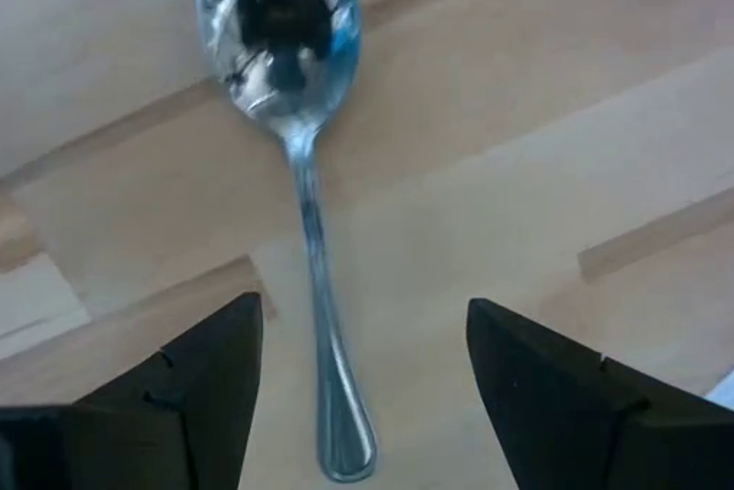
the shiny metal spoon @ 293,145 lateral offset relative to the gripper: left by 20 mm
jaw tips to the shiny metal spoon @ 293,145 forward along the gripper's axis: 39 mm
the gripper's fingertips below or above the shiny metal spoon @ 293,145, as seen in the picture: below
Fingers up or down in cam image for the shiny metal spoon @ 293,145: up
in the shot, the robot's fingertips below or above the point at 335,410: above
